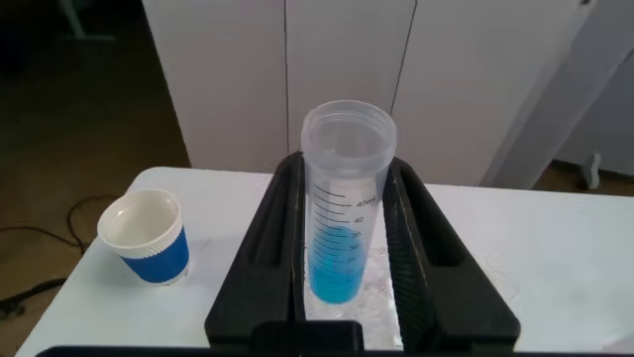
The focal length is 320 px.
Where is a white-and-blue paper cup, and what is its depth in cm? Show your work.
Location: (140, 226)
Endpoints: (119, 199), (187, 268)
Size in pixels = sqrt((187 - 119)^2 + (268 - 199)^2) = 97 px
Real size: about 10.7 cm
Distance from the camera = focal length * real size / size in pixels = 320 * 10.7 / 97 = 35.3 cm
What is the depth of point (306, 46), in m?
1.044
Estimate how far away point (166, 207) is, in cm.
33.6
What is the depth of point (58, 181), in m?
1.547
